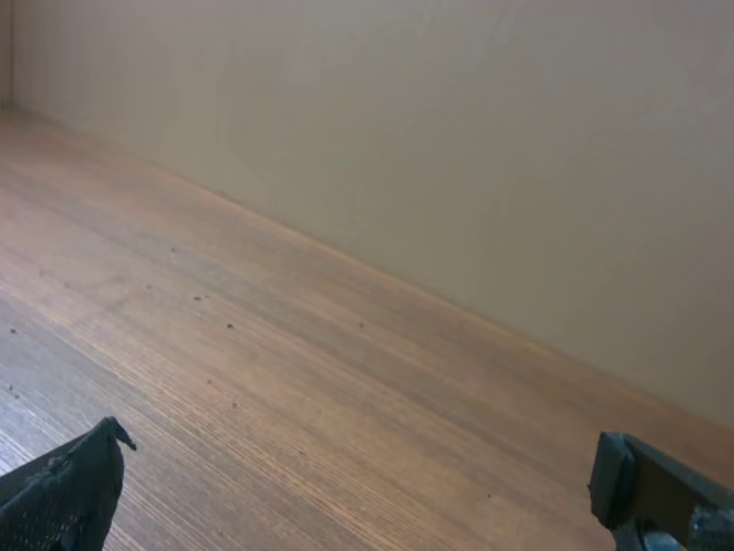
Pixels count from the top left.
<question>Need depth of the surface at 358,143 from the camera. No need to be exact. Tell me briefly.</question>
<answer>Around 651 mm.</answer>
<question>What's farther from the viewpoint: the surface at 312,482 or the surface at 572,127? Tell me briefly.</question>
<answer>I think the surface at 572,127.</answer>
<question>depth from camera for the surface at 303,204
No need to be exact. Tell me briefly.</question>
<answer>Its depth is about 710 mm.</answer>
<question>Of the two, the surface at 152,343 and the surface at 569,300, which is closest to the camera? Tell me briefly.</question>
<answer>The closer one is the surface at 152,343.</answer>
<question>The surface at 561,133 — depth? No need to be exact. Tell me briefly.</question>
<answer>Estimated at 546 mm.</answer>
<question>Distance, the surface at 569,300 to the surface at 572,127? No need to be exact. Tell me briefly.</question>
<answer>Roughly 198 mm in a straight line.</answer>
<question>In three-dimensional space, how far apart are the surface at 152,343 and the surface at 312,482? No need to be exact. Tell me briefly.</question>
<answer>The distance is about 180 mm.</answer>
